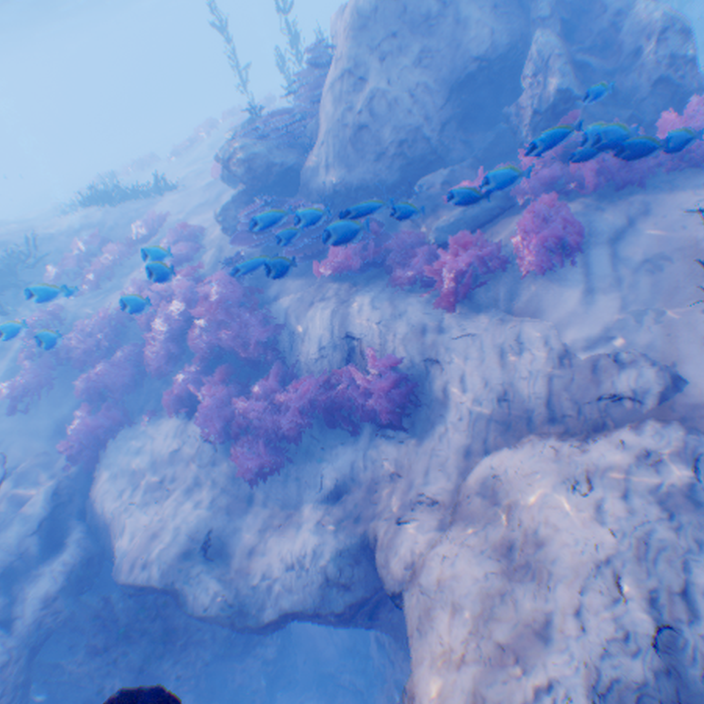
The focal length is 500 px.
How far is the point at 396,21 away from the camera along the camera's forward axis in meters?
11.4

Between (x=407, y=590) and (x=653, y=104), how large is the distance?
10.3 metres

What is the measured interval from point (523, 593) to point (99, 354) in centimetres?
1184

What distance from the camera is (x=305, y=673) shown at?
1422 cm

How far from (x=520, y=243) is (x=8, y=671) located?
11.2 m

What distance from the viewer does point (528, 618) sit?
507cm

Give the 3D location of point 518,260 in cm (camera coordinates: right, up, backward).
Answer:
(271, 153, -836)

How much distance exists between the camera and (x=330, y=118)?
468 inches

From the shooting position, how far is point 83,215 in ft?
61.3

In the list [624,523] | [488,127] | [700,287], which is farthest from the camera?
[488,127]

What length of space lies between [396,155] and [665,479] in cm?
852

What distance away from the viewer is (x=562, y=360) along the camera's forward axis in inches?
301

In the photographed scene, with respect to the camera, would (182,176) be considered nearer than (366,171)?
No

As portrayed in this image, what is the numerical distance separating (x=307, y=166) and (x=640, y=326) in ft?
27.3

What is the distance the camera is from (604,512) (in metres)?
5.64

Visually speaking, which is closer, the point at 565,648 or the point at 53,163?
the point at 565,648

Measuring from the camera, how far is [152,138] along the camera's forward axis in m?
54.9

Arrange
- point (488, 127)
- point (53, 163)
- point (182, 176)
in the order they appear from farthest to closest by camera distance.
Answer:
point (53, 163)
point (182, 176)
point (488, 127)

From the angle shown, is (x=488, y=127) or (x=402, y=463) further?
(x=488, y=127)

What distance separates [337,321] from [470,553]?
518 cm

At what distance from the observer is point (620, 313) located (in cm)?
746

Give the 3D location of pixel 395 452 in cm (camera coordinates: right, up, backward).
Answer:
(72, -173, -888)

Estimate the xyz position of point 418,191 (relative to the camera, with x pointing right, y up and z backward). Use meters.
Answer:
(1.41, 3.50, -10.80)
